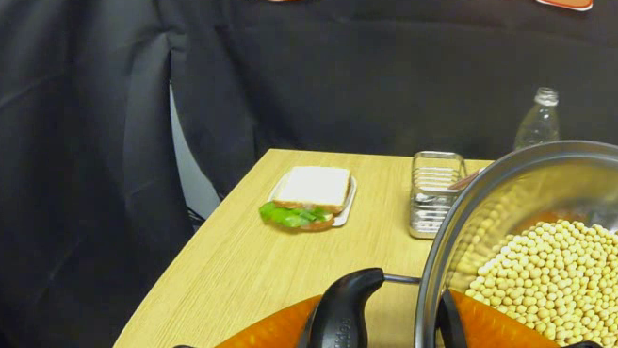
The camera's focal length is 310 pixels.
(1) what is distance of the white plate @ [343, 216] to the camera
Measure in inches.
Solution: 17.8 inches
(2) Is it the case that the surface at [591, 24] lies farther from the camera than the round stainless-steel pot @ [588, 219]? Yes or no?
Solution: yes
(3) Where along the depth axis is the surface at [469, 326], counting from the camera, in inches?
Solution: 3.6 inches
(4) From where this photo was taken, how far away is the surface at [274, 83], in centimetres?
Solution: 71.3 centimetres
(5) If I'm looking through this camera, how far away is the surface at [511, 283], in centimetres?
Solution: 15.6 centimetres
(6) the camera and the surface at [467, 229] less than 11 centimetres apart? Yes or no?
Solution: no
